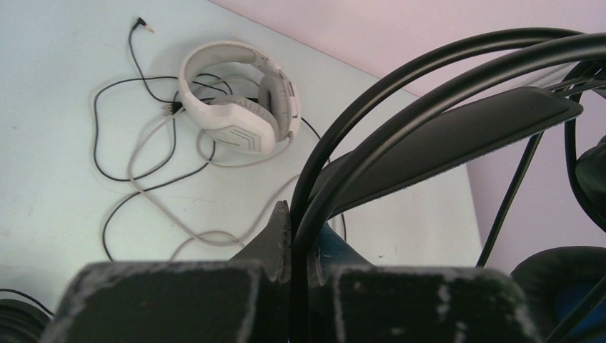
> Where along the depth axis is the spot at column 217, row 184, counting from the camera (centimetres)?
48.7
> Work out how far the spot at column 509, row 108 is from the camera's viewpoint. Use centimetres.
9.2
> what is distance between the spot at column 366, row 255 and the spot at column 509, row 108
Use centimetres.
53.9
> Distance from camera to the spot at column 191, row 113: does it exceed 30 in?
nope
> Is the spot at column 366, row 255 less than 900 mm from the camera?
yep
